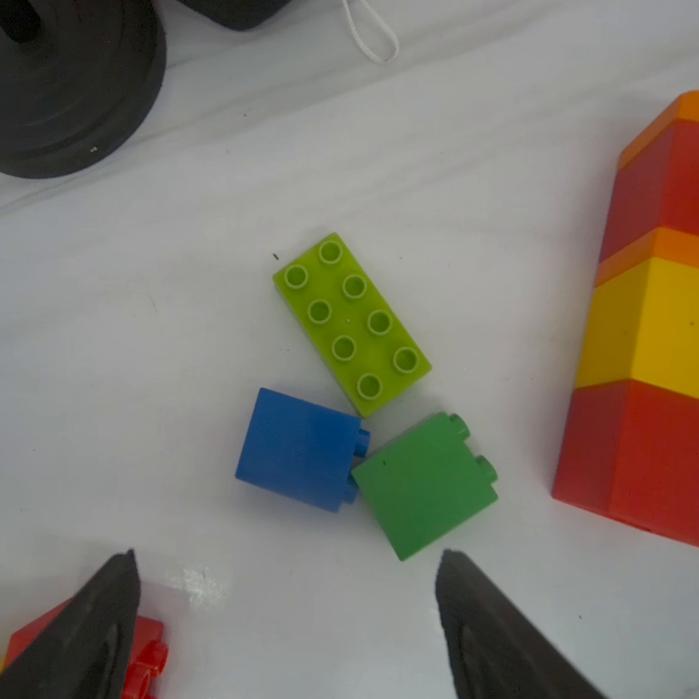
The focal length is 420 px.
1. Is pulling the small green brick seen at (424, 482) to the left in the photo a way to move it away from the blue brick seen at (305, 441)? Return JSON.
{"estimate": "no"}
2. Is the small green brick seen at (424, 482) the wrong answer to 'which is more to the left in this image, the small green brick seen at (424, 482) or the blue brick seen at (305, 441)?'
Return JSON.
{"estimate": "yes"}
